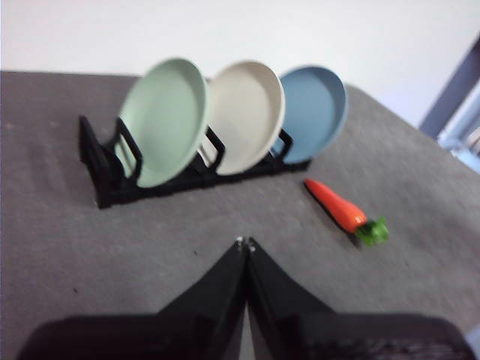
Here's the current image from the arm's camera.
Query: How far forward is the green plate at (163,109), measured from the fingertips along where the gripper points?
Result: Approx. 0.420 metres
Query: Lateral offset, tool tip to the green plate?
Result: 0.127 metres to the left
